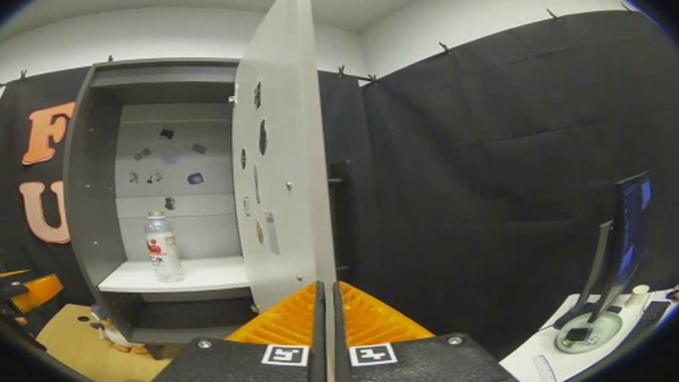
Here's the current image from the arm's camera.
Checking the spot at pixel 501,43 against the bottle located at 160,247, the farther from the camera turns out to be the spot at pixel 501,43.
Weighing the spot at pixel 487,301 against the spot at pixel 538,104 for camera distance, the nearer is the spot at pixel 538,104.
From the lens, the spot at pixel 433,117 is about 1217 millimeters away.
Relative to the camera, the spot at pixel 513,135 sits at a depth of 910 millimeters.
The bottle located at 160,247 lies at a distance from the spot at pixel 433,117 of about 1263 millimeters.
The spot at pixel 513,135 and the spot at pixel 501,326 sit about 934 millimeters from each other.
